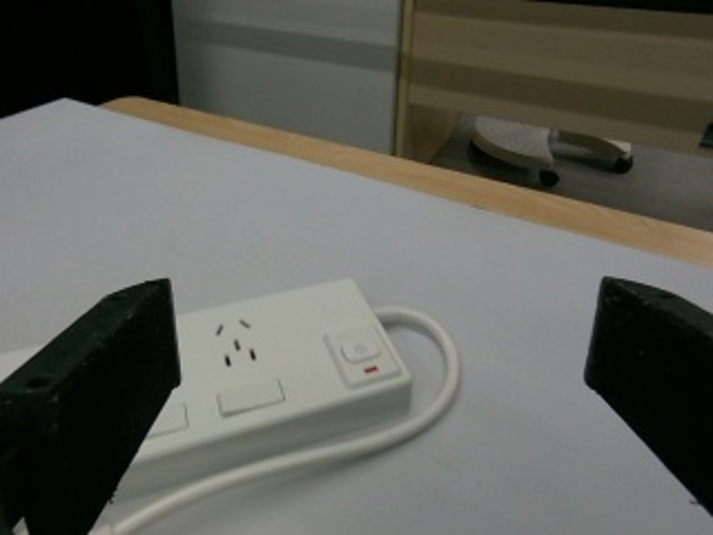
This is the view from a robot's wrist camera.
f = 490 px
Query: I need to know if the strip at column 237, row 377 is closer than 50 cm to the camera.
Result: Yep.
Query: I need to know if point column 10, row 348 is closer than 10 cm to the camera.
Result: Nope.
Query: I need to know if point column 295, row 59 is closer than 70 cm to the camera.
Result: Nope.
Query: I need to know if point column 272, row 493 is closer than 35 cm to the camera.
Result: Yep.
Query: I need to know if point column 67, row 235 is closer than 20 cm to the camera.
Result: Nope.
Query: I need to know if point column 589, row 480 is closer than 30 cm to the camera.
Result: Yep.
